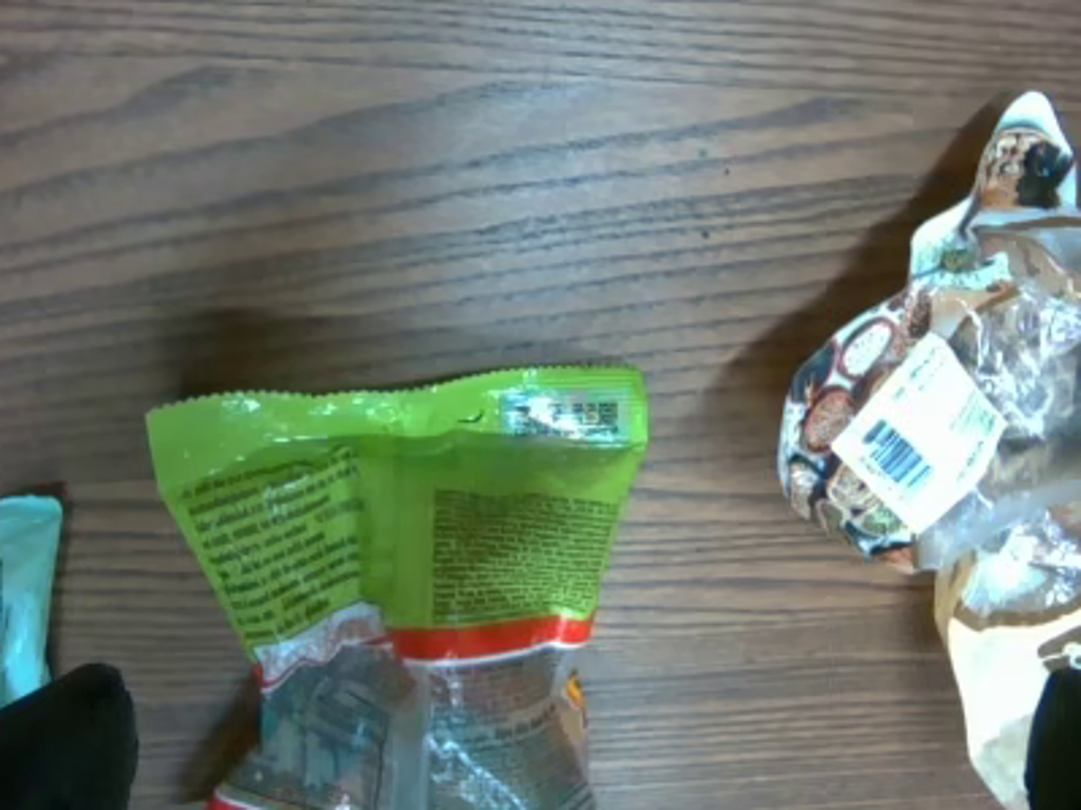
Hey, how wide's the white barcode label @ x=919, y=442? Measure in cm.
approximately 4 cm
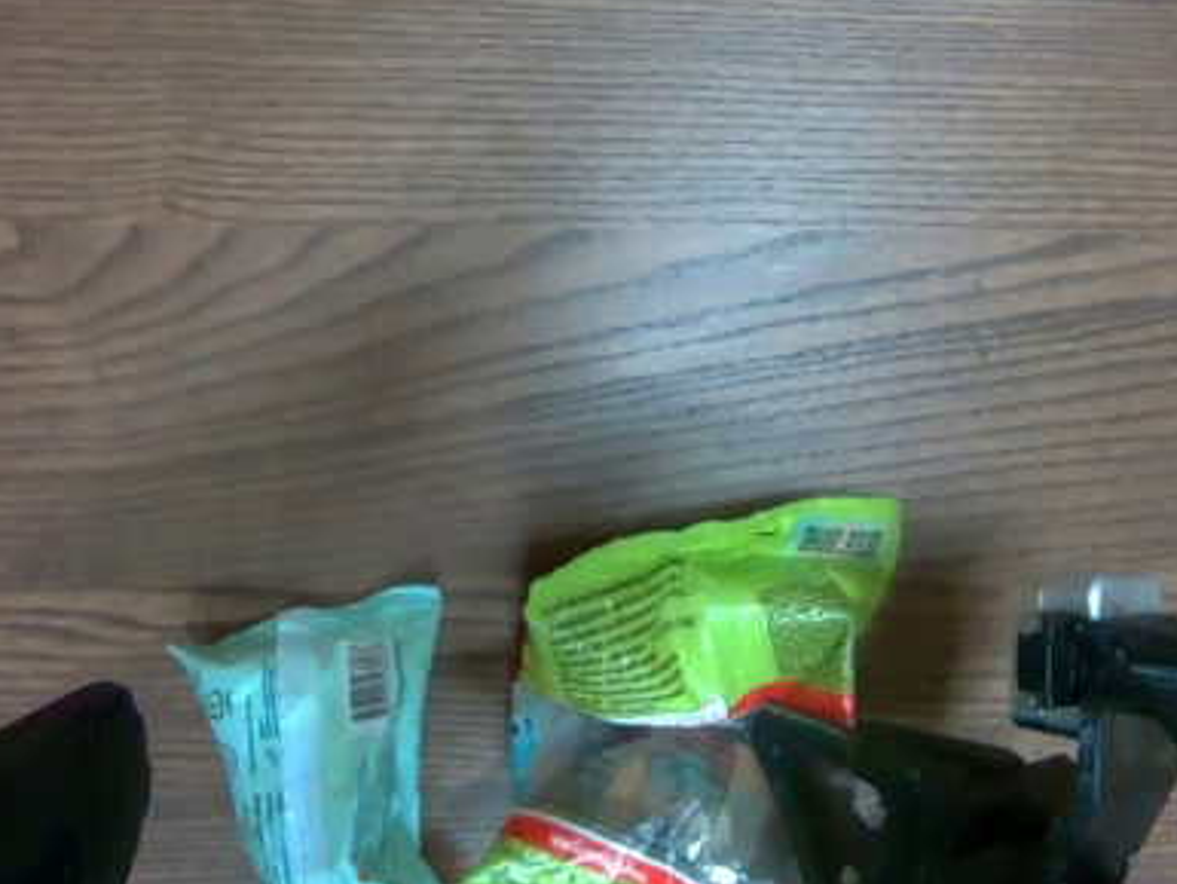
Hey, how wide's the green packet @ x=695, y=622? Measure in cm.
approximately 6 cm
